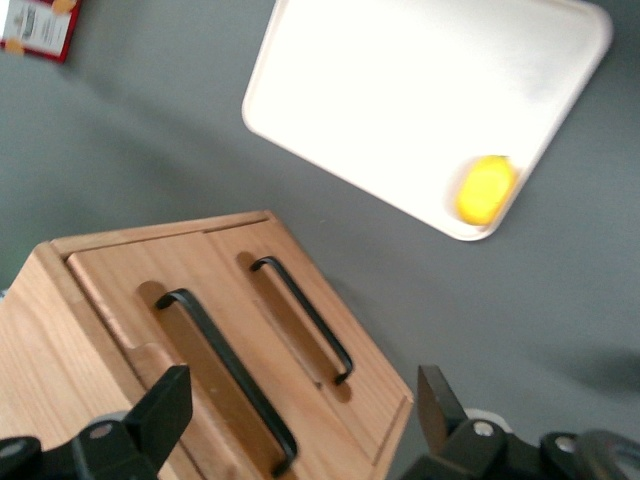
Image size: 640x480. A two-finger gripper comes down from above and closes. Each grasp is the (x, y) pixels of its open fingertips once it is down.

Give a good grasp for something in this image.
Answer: [[457, 176], [515, 203]]

